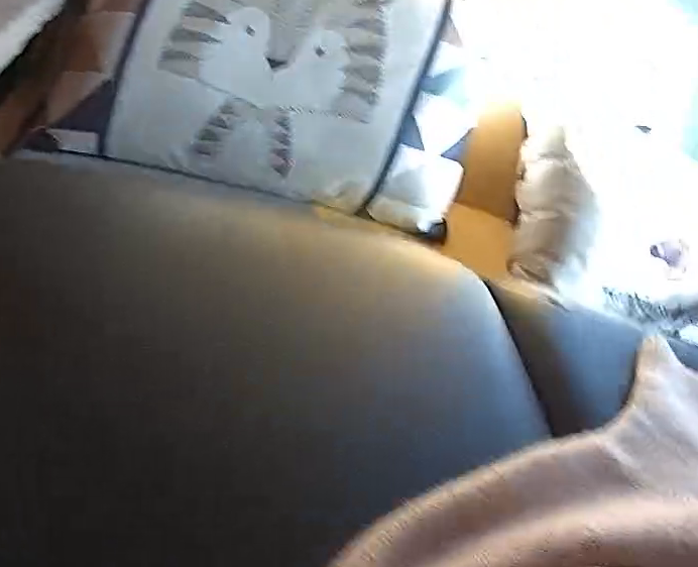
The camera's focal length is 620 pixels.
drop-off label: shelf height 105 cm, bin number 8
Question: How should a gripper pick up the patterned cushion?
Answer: Pinch a soft edge or corner firmly and lift it slowly.

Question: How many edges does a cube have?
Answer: 12

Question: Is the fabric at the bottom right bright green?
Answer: No, it's a pinkish beige

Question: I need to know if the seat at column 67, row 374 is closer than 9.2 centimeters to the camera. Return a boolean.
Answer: false

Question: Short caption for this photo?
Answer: Animal-face cushion beside a dark padded surface

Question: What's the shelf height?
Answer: 105 cm

